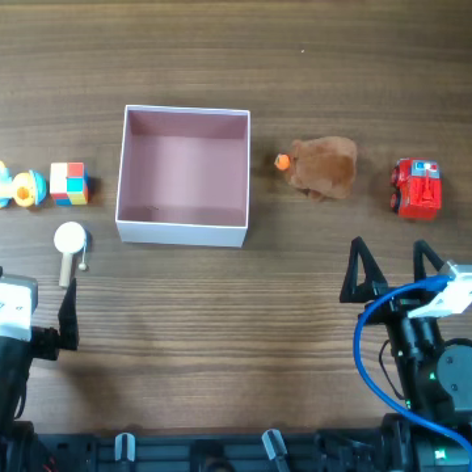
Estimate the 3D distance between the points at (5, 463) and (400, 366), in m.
0.445
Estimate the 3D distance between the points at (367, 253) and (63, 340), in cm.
38.2
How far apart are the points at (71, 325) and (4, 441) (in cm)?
15.0
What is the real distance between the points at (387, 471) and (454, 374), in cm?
20.4
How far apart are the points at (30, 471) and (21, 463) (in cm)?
4.1
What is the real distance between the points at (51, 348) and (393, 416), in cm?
41.5
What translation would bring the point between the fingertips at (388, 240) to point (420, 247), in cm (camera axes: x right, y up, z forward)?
4.5, -0.8, 1.4
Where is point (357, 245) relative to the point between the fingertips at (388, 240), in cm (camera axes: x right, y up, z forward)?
-4.7, -0.6, -2.6
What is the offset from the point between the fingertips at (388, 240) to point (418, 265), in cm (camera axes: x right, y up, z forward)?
4.4, -3.2, 1.6
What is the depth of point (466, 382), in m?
0.588
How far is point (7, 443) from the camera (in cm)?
63.5
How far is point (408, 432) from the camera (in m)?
0.647
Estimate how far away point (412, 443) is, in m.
0.642
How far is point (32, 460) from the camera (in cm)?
69.8
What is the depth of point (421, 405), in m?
0.658
